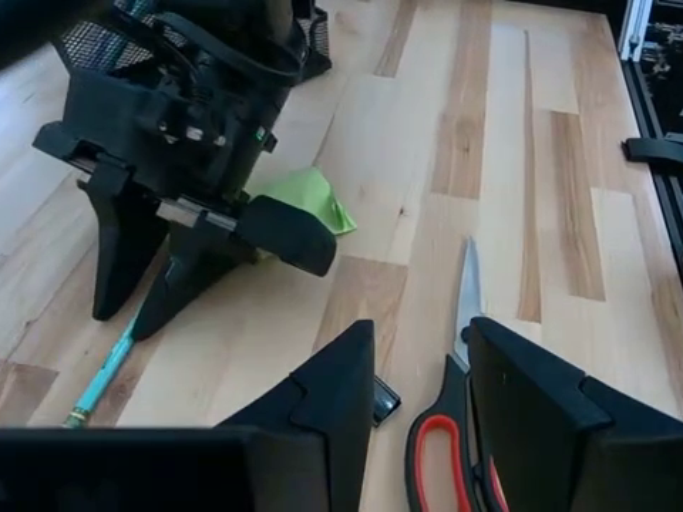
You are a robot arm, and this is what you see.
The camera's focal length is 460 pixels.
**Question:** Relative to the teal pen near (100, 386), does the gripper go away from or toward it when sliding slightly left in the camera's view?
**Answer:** toward

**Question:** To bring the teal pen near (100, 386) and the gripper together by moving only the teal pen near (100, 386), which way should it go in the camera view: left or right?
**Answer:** right

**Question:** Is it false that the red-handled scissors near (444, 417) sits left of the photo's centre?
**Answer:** yes

